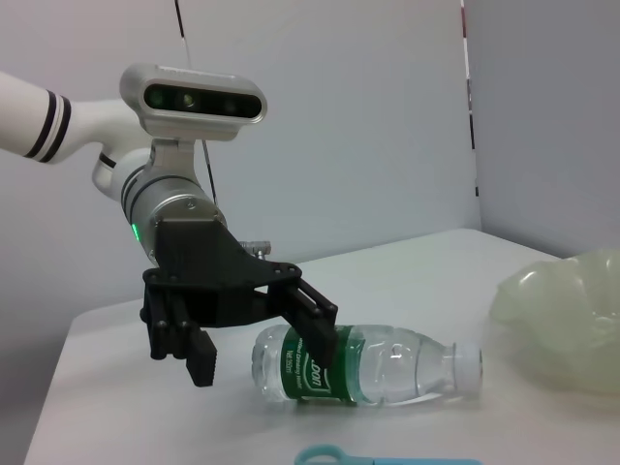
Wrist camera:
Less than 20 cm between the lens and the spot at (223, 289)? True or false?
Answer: false
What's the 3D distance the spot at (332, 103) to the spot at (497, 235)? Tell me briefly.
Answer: Somewhere around 32.2 cm.
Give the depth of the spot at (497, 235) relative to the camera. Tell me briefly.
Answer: It's roughly 90.0 cm from the lens.
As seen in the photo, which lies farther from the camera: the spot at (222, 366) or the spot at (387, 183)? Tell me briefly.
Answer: I'd go with the spot at (387, 183).
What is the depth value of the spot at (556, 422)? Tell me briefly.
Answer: Around 41.0 cm.
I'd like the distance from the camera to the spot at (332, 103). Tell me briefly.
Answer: I'd estimate 85.0 cm.
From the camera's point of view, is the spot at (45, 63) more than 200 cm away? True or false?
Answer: false
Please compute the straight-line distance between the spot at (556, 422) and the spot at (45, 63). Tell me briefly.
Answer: About 70.9 cm, straight-line.
